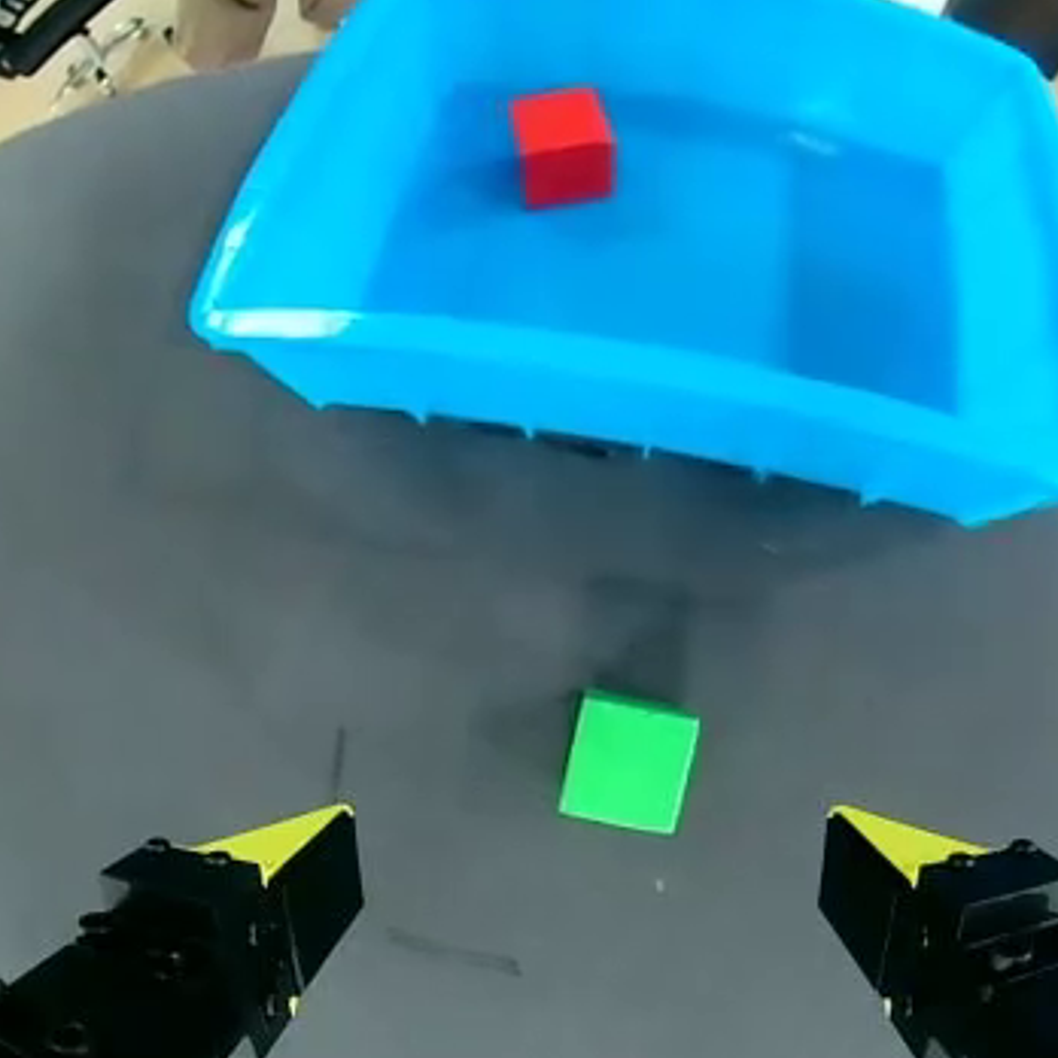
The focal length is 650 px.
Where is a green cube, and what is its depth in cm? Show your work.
Pixel: (630, 764)
Edge pixels: (571, 752), (687, 777)
Apparent size = √((687 - 571)² + (777 - 752)²) = 119 px
Real size ≈ 2.9 cm
Depth = focal length · real size / apparent size = 650 · 2.9 / 119 = 15.8 cm
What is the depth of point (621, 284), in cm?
18.9
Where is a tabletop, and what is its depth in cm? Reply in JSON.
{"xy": [71, 588], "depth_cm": 18.1}
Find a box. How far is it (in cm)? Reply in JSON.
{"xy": [585, 372], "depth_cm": 11.9}
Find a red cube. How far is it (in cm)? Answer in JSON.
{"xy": [560, 144], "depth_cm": 16.2}
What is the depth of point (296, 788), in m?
0.180
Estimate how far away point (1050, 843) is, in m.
0.179
